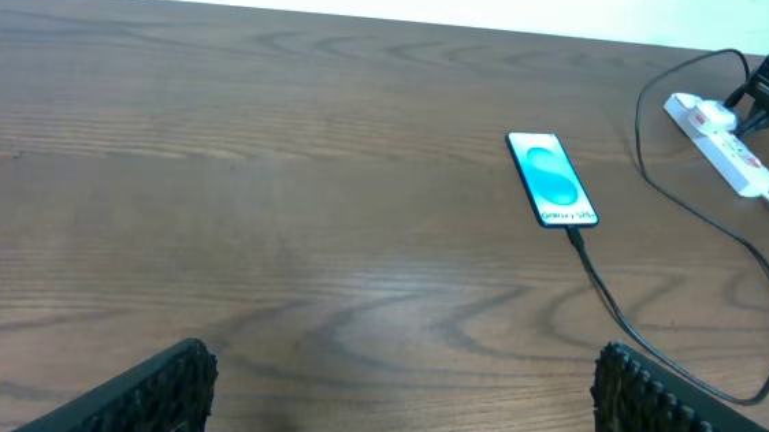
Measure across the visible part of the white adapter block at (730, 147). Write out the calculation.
Real size ≈ 18.1 cm
Edge pixels: (683, 93), (768, 191)
Apparent size = √((768 − 683)² + (191 − 93)²) = 130 px
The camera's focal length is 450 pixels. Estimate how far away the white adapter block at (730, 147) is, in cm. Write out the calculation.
Depth = focal length × real size ÷ apparent size = 450 × 18.1 ÷ 130 = 62.7 cm
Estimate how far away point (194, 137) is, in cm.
49.6
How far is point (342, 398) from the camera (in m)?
0.347
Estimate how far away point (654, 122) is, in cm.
69.6
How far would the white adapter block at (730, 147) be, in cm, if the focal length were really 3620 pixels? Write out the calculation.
Depth = focal length × real size ÷ apparent size = 3620 × 18.1 ÷ 130 = 504.0 cm
